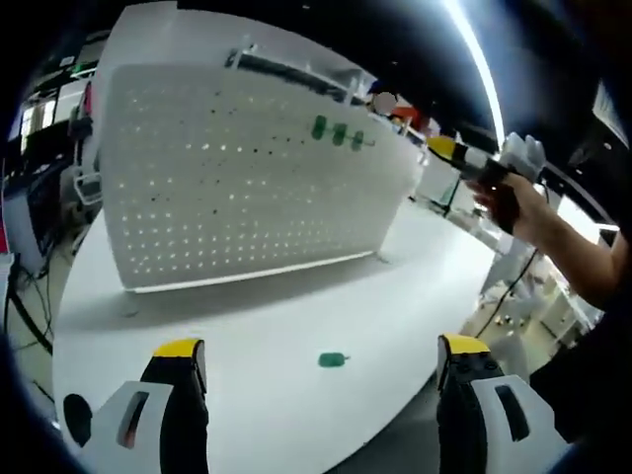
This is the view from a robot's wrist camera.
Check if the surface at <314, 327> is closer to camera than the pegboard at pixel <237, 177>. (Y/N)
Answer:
N
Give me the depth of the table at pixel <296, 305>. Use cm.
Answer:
39.8
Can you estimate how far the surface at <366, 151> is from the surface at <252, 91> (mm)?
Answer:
277
